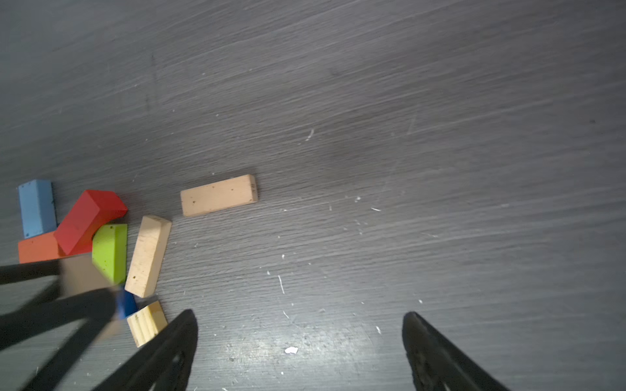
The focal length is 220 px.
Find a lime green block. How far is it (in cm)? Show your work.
Position in the image: (110, 252)
Endpoints: (92, 254), (126, 254)
Size in the image = 126 - 92 = 34 px
Physical size ~ 3.5 cm
Depth = focal length * physical size / size in the image = 220 * 3.5 / 34 = 22.6 cm
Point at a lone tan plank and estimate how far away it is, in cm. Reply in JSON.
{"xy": [219, 195], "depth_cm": 20.9}
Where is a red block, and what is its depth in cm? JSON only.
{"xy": [90, 220], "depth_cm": 22.1}
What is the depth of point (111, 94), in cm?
25.6
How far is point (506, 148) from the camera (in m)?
0.174
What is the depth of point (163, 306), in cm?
23.5
